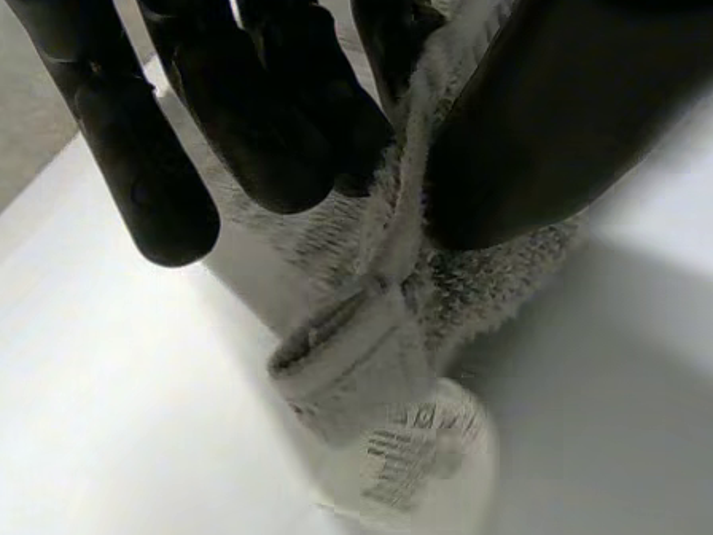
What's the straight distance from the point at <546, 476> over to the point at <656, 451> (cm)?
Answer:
2.4 cm
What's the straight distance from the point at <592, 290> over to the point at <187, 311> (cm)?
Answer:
17.0 cm
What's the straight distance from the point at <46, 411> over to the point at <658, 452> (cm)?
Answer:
26.0 cm
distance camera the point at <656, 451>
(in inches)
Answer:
5.2 in
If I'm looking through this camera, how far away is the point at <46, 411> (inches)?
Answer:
11.3 in
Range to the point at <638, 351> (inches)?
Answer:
5.8 in
